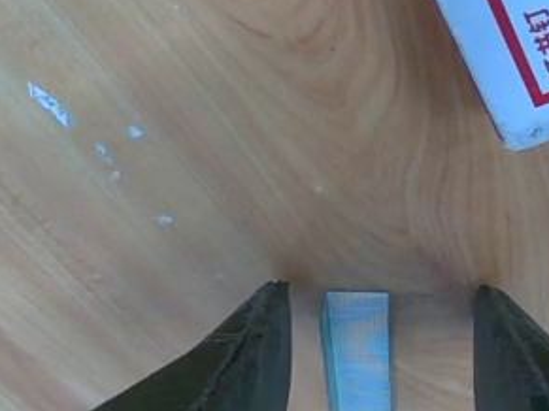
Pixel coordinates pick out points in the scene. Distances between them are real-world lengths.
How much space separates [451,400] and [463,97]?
0.072 meters

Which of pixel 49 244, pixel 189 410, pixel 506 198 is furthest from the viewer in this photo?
pixel 49 244

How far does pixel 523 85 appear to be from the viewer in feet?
0.349

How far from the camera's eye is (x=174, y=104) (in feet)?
0.432

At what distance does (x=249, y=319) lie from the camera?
12.3 cm

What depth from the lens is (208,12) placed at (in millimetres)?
121

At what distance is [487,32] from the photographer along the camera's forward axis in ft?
0.337

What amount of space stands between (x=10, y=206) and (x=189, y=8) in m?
0.054

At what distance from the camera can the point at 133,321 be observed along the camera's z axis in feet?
0.540

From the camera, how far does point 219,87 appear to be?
0.128m

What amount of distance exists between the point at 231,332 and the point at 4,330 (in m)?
0.073

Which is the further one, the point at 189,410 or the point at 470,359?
the point at 470,359

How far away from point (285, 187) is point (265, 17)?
3.1 centimetres

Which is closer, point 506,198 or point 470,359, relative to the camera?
point 506,198

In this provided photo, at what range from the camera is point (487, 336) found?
0.122 m

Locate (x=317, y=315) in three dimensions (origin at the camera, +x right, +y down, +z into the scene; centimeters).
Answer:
(0.9, 2.1, 15.6)

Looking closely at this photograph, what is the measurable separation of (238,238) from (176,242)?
0.038 ft

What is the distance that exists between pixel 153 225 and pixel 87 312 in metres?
0.028

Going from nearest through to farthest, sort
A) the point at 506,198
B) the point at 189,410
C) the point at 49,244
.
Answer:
the point at 189,410, the point at 506,198, the point at 49,244

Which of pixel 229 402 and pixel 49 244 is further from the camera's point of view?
pixel 49 244

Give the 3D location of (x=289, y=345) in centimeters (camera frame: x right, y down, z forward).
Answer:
(0.3, 2.5, 14.4)

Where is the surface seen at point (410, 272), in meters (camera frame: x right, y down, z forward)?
(0.025, 0.012, 0.145)

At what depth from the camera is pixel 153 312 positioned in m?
0.162
